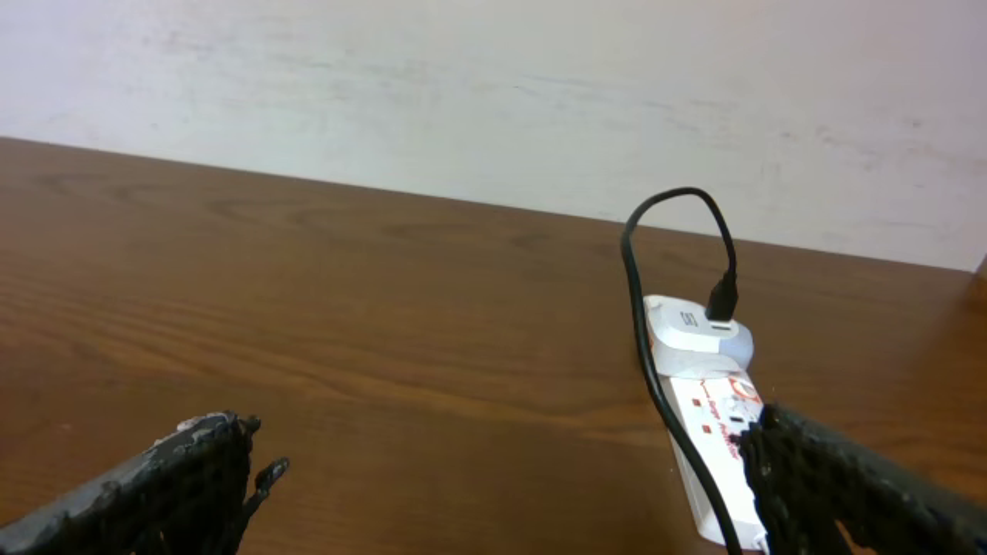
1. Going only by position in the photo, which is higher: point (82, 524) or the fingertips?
the fingertips
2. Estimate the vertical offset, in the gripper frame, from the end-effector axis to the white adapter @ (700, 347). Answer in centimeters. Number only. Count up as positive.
-11.1
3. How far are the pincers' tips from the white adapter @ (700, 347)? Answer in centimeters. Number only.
27.7
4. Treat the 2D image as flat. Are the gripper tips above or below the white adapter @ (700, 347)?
below
